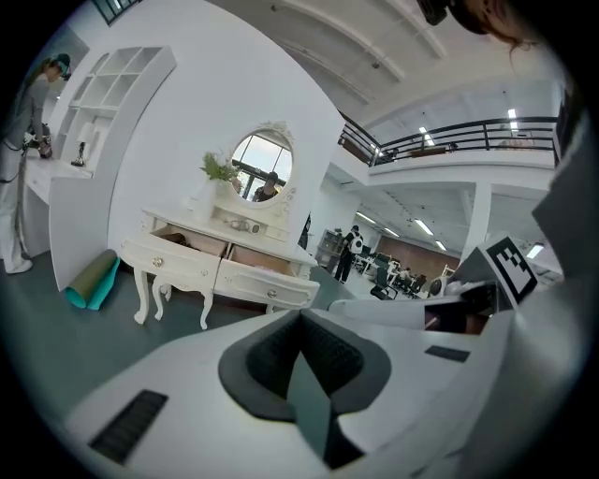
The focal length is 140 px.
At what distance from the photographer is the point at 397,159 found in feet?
9.11

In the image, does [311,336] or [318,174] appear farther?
[318,174]

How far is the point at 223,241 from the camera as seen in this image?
2.113ft

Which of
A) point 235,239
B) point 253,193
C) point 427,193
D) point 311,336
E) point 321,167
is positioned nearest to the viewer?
point 311,336

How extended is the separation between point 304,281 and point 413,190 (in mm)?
3463

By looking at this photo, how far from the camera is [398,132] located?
2993 millimetres

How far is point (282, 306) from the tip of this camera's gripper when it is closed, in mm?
444

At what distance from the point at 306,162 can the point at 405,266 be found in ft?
21.76

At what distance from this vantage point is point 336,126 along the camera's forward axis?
1.07 metres

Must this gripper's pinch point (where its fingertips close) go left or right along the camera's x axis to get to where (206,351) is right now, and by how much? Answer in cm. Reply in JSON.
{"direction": "left", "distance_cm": 5.1}

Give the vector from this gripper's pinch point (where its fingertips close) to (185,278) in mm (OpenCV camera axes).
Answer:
(-381, 86, 278)

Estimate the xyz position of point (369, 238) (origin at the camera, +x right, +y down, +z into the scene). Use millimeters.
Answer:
(3233, 73, 6007)

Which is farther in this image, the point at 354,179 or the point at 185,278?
the point at 354,179

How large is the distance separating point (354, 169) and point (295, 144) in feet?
8.08

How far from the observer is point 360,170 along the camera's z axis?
116.83 inches

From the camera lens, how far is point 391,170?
244.2cm

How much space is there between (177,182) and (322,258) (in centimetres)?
400.9

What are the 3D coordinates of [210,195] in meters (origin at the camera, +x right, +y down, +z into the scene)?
(-0.423, -0.200, 0.602)

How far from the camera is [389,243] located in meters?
6.09

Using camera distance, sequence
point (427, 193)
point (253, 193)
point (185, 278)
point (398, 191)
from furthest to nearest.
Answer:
point (398, 191), point (427, 193), point (253, 193), point (185, 278)

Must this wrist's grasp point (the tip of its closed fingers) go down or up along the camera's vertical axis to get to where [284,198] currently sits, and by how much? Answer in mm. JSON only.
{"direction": "up", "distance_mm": 338}

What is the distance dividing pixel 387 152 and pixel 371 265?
4.23m

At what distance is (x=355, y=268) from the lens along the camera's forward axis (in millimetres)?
5778

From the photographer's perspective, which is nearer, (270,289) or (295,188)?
(270,289)

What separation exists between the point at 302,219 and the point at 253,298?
79.8 centimetres

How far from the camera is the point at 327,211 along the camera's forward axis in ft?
13.50

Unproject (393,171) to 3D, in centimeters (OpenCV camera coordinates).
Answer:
(196.5, -133.7, 243.1)
